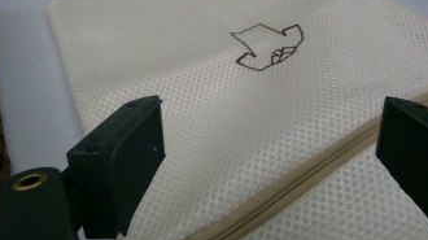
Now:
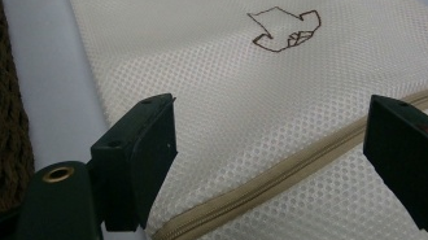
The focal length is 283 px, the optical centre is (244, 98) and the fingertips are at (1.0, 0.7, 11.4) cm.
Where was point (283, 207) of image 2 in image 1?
[287, 225]
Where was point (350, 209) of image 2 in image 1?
[356, 221]
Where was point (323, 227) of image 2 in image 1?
out of view
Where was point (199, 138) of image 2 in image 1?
[182, 167]
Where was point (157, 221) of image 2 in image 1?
out of view
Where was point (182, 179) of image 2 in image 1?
[164, 214]
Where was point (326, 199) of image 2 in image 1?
[330, 213]
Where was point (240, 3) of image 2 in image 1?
[223, 22]
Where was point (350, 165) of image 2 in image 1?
[351, 175]
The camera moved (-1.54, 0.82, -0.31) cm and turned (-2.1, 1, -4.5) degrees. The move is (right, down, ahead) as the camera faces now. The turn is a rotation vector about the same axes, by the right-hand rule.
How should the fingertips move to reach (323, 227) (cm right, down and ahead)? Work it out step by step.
In image 1: out of view, so can't triangulate
Estimated depth ≈ 14.5 cm
Right of the camera = (x - centre x) * depth / focal length = (323 - 244) * 14.5 / 283 = 4.0 cm
Down from the camera = (y - centre y) * depth / focal length = (227 - 98) * 14.5 / 283 = 6.6 cm
From the fingertips = (right, down, depth) - fingertips = (4.0, 6.6, 14.5) - (1.0, 0.7, 11.4) = (3.0, 5.9, 3.1) cm
Between the fingers? no
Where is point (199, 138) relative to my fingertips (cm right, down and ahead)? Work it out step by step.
In image 1: (182, 167)
Lens distortion: small
Without the rotation = (182, 167) rotated by (2.1, -1, 4.5) degrees = (173, 151)
Disparity in x = 173 - 199 = -26 px
Pixels from centre = 173 - 244 = -71 px
Depth = (focal length * move right - pixels from centre * move ahead) / disparity = (283 * (-1.54) - (-71) * (-0.31)) / (-26) = (-435.82 - 22.01) / (-26) = -457.83 / (-26) = 17.6 cm
Right of the camera = (x - centre x) * depth / focal length = (199 - 244) * 17.6 / 283 = -2.8 cm
Down from the camera = (y - centre y) * depth / focal length = (138 - 98) * 17.6 / 283 = 2.5 cm
From the fingertips = (right, down, depth) - fingertips = (-2.8, 2.5, 17.6) - (1.0, 0.7, 11.4) = (-3.8, 1.8, 6.2) cm
Between the fingers? no
